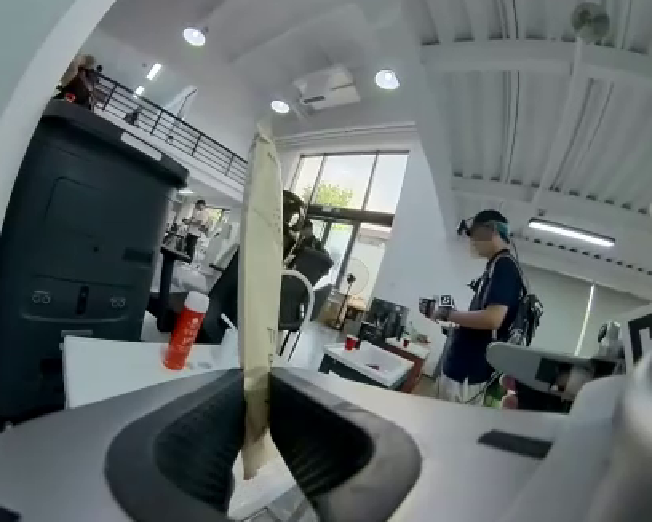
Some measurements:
Of the pair the tube near <259, 275> and the surface at <382, 142>, the one farther out is the surface at <382, 142>.
Of the pair the surface at <310, 75> and the surface at <294, 294>, the one farther out is the surface at <310, 75>.
The picture puts the surface at <333, 299> at a depth of 4.9 m.
The estimated depth of the surface at <198, 118> from the camera is 4.6 m.
The distance from the camera to the surface at <99, 59> is 2.5 m.
